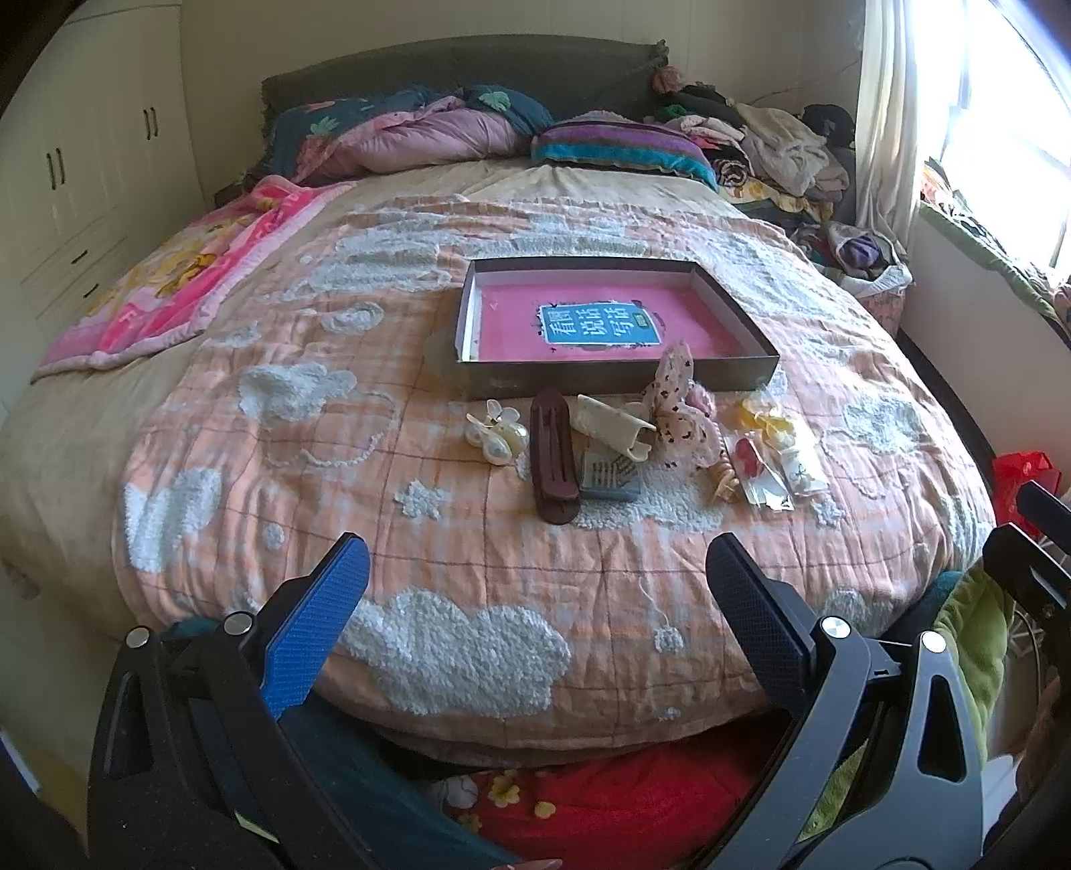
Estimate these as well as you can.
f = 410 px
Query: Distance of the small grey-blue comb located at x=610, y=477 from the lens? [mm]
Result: about 289 mm
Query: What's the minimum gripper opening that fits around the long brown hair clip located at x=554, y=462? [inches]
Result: about 1.3 in
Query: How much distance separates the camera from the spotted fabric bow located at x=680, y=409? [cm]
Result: about 27.6 cm
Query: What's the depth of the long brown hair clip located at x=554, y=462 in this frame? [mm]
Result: about 299 mm
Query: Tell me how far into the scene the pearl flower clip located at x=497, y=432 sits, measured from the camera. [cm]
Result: about 30.2 cm
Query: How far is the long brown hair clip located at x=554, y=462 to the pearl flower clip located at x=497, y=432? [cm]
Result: about 4.7 cm
